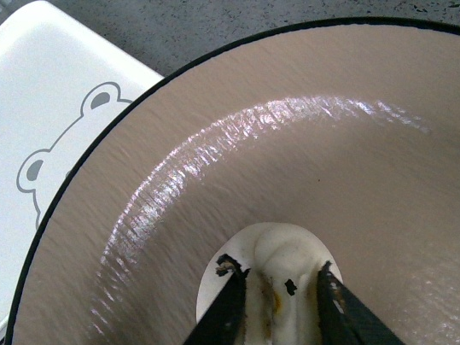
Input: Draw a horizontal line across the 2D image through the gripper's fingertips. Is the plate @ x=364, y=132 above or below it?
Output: Above
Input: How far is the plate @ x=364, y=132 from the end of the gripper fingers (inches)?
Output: Approx. 2.9 in
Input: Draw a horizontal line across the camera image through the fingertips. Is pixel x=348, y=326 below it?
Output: Yes
